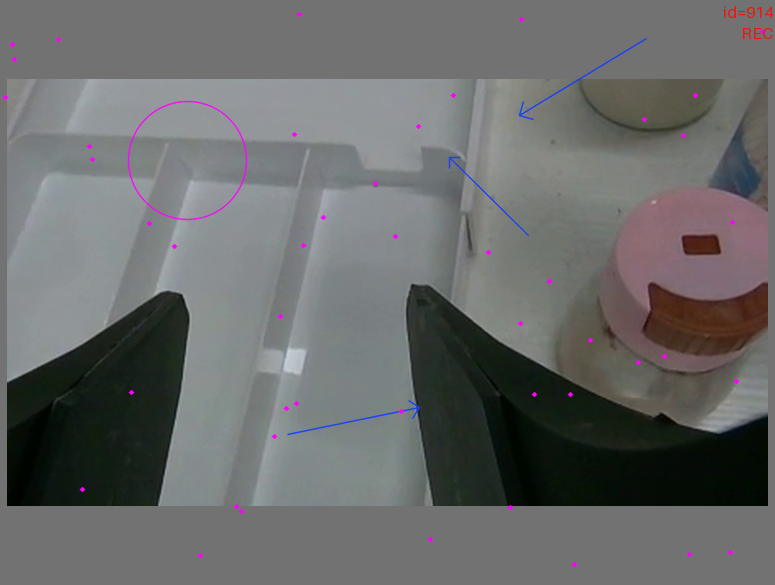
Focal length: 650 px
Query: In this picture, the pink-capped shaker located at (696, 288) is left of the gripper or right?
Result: right
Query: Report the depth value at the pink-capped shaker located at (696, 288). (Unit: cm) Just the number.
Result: 17.7
